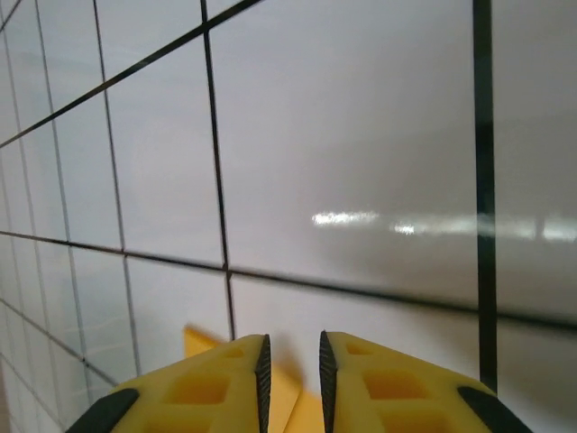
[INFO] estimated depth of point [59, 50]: 24.8 cm
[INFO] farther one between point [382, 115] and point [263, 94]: point [263, 94]
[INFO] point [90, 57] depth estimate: 21.5 cm
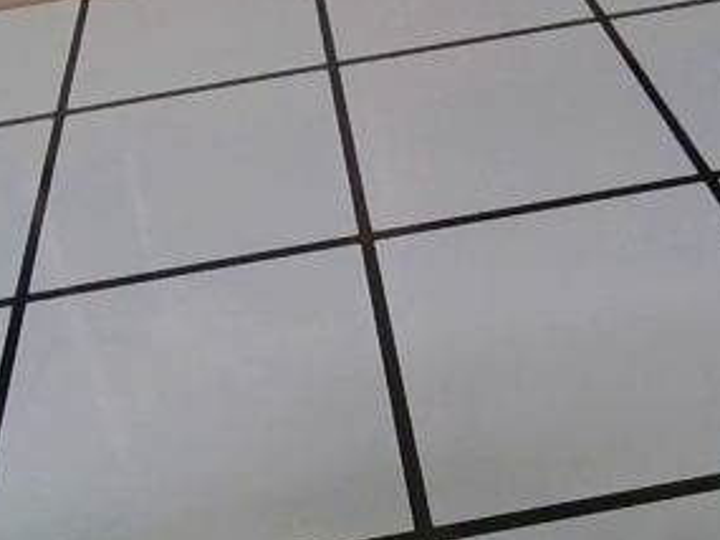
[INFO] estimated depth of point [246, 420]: 24.2 cm
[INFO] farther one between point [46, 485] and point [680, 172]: point [680, 172]
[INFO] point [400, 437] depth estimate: 23.2 cm
